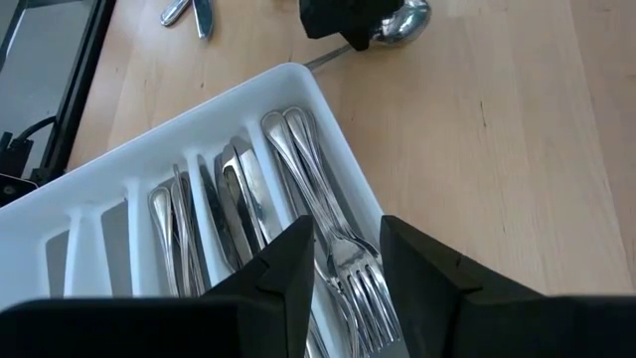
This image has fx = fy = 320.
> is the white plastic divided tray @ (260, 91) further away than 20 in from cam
no
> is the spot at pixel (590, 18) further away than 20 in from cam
no
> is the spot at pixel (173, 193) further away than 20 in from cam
no
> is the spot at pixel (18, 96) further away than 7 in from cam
yes
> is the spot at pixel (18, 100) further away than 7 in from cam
yes
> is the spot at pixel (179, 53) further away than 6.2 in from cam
yes
